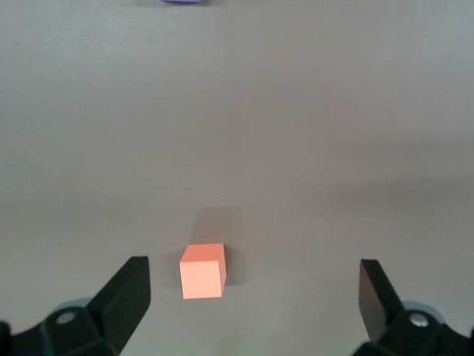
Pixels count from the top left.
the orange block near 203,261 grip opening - 2.8 inches
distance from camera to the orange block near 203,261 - 21.8 inches
